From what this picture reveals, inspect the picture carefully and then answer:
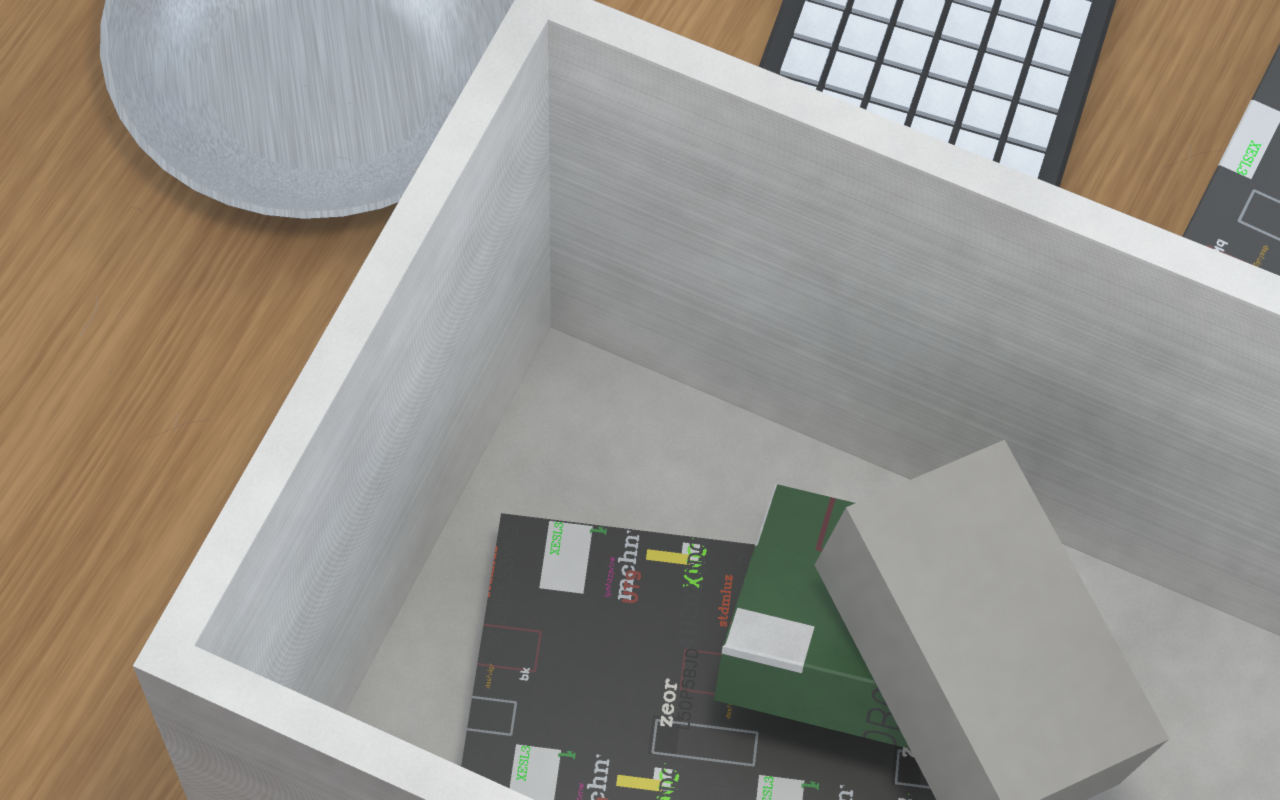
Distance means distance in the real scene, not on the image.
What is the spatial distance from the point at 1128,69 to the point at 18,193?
0.453 meters

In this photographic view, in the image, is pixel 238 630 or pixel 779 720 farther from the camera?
pixel 779 720

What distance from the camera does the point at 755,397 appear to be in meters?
1.055

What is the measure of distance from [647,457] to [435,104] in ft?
0.579

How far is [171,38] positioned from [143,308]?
117 millimetres

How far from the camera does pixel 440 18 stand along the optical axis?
113.6 centimetres

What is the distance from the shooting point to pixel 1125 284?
870mm

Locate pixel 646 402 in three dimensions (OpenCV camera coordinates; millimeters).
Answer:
(2, 1, 1068)

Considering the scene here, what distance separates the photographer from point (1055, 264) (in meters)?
0.878

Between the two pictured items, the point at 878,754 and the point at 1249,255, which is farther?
the point at 1249,255

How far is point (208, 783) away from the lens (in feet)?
2.857

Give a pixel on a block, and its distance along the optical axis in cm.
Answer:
[986,637], 87.6 cm

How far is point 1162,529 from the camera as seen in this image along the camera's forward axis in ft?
3.284

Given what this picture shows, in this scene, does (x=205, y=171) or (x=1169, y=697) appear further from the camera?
(x=205, y=171)

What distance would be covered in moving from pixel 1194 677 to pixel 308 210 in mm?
380

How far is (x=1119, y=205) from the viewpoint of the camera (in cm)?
111.4

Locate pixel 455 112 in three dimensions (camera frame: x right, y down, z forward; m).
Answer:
(-0.058, -0.090, 0.869)

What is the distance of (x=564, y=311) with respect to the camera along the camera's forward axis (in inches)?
41.86
